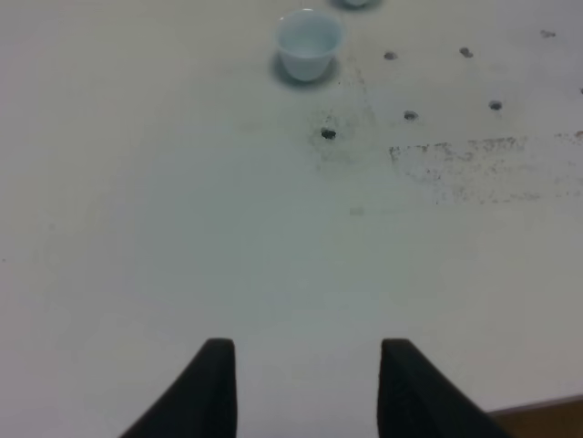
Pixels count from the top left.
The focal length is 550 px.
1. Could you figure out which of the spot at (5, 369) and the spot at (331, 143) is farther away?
the spot at (331, 143)
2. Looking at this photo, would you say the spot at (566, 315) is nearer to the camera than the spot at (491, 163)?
yes
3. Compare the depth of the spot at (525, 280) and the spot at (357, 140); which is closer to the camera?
the spot at (525, 280)
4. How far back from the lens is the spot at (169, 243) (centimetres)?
36.7 cm
